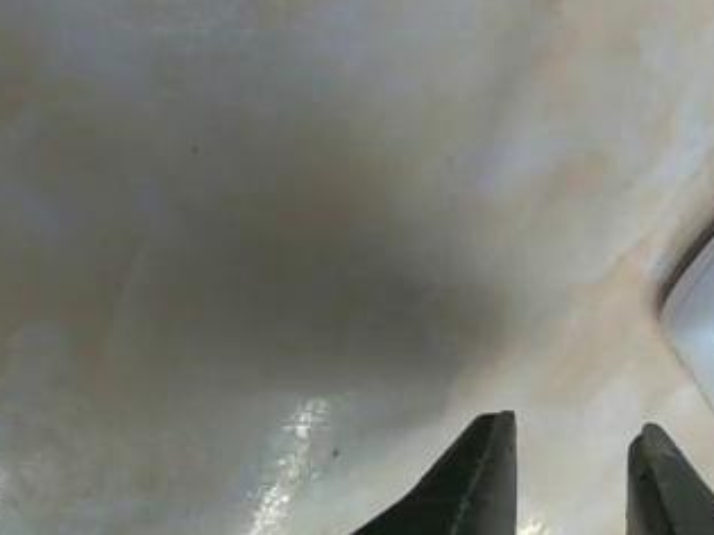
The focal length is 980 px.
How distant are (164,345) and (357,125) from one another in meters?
0.033

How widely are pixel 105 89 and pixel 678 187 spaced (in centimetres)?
9.5

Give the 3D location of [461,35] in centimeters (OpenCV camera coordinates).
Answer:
(1.2, -2.7, 11.5)

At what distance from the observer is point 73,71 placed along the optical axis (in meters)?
0.094

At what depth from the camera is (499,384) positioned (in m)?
0.158

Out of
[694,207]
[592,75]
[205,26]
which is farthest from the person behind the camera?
[694,207]

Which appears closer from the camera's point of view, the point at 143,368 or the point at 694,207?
the point at 143,368

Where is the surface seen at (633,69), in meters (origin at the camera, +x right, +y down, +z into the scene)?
(0.039, -0.028, 0.134)

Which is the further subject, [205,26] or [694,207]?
[694,207]

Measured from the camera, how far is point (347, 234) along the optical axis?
0.122 metres

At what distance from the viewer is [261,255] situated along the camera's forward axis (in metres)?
0.117

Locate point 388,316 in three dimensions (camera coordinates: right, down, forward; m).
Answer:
(0.005, 0.007, 0.134)

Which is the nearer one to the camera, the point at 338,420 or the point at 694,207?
the point at 338,420

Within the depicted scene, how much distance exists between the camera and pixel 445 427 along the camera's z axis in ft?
0.512

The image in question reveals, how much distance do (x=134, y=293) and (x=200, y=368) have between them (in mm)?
15

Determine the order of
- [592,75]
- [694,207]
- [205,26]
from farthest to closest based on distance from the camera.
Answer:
[694,207], [592,75], [205,26]

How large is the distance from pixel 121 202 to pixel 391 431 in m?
0.061

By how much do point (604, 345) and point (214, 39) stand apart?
9.7 cm

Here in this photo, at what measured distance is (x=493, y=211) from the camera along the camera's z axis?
134mm

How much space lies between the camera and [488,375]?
0.155 meters

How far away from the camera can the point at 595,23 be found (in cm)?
12.5

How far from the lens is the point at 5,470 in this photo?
114mm

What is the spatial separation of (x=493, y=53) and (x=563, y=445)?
89 mm
